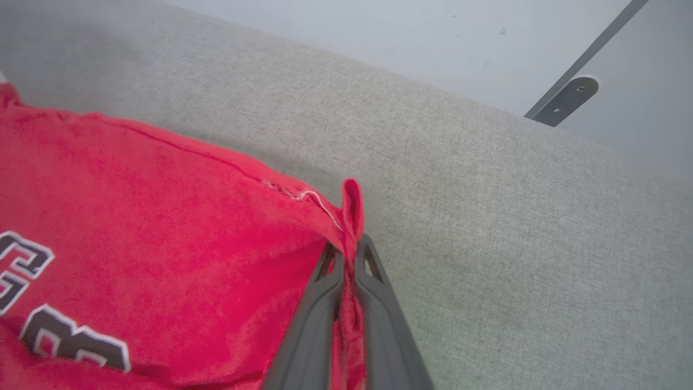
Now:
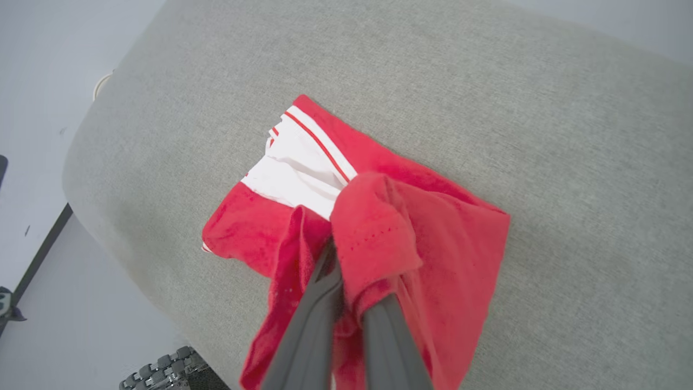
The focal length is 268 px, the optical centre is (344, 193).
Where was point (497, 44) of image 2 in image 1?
[208, 64]
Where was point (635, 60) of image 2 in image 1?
[343, 71]
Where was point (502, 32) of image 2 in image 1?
[216, 51]
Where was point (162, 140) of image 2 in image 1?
out of view
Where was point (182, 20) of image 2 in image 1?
out of view
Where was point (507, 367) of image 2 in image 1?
out of view
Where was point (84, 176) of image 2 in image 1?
out of view
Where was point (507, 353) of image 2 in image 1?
out of view
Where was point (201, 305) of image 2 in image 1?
out of view
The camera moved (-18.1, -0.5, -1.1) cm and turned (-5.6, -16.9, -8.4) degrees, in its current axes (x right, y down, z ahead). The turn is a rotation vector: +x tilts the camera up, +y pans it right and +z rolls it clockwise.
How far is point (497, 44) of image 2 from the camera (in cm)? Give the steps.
Same point in image 1: (208, 64)
Lens distortion: small
Without the rotation = (208, 64) rotated by (5.6, 16.9, 8.4) degrees = (313, 31)
Disparity in x = 313 - 497 = -184 px
Pixels from centre = 313 - 344 = -31 px
Depth = (focal length * move right - pixels from centre * move ahead) / disparity = (268 * (-18.1) - (-31) * (-1.1)) / (-184) = (-4850.8 - 34.1) / (-184) = -4884.9 / (-184) = 26.5 cm
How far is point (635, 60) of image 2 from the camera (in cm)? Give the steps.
Same point in image 1: (343, 71)
Lens distortion: too large to triangulate
Depth by eye ≈ 22.7 cm
